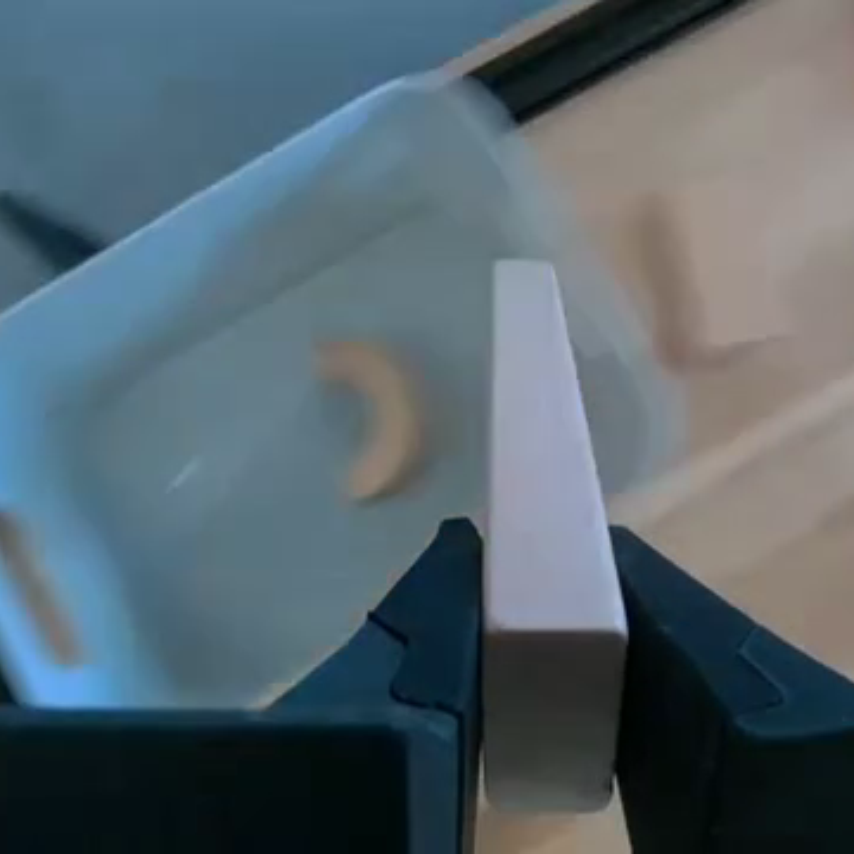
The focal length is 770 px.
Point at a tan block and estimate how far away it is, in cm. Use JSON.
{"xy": [551, 534], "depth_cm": 9.0}
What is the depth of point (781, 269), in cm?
29.3
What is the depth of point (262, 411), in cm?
29.6
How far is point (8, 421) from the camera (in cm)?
25.5
